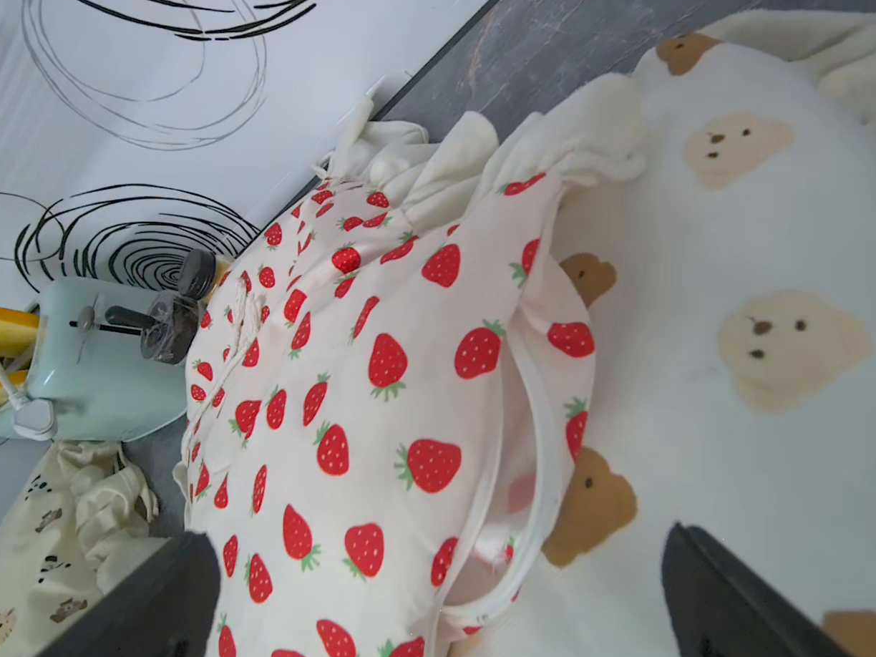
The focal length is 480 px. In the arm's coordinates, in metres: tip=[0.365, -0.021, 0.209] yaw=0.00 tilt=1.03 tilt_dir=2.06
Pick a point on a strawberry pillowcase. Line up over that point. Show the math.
Strawberry pillowcase: at (393, 359)
Going straight down, the gripper lands at: (608, 531)
Gap right in the picture ≈ -0.048 m
Gap up in the picture ≈ 0.050 m
Picture right, in the arm's axes = (cos(yaw), sin(yaw)) = (cos(0.00), sin(0.00)) = (1.000, 0.000)
Picture up, in the arm's axes = (-sin(yaw), cos(yaw)) = (0.000, 1.000)
Move = gap right · picture right + gap up · picture up = -0.048 · (1.000, 0.000) + 0.050 · (0.000, 1.000) = (-0.048, 0.050) m
Target = tip + move = (0.365, -0.021) + (-0.048, 0.050) = (0.317, 0.029) m
Distance to move = √((-0.048)² + 0.050²) = 0.069 m
Lined up before the move (within 0.02 m)? 0.069 ≥ 0.02, so no
